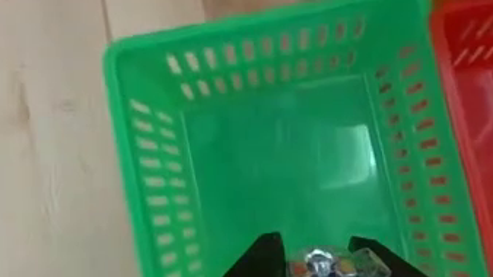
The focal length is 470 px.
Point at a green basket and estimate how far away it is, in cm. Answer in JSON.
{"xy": [282, 126], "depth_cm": 21.3}
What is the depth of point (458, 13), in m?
0.162
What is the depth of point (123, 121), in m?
0.158
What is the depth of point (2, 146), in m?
0.213
